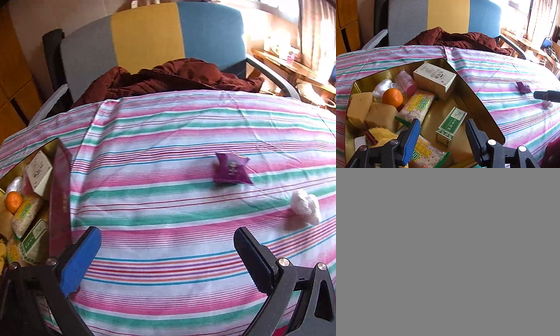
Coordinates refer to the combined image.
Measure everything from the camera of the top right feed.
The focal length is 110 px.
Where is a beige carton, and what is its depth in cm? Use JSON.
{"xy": [435, 78], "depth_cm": 25.2}
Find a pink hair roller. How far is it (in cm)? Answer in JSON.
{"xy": [406, 83], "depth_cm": 26.3}
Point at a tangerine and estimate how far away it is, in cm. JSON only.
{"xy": [392, 97], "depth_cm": 22.0}
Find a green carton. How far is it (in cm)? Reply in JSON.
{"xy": [452, 126], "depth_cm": 18.9}
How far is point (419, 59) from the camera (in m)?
0.40
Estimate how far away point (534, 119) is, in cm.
24.5
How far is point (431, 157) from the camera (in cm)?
15.5
